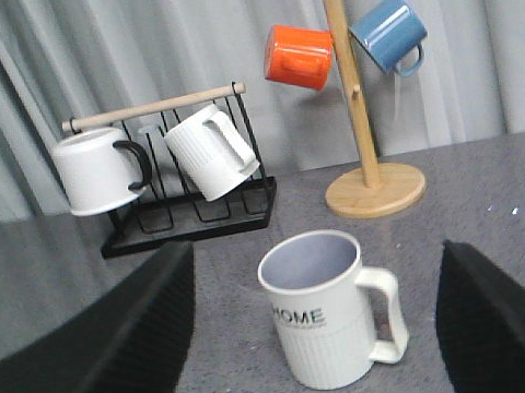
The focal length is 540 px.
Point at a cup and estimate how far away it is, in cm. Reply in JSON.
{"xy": [336, 348], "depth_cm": 41.1}
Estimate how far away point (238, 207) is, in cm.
76.5
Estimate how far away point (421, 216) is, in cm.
63.4
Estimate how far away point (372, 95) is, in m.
0.78
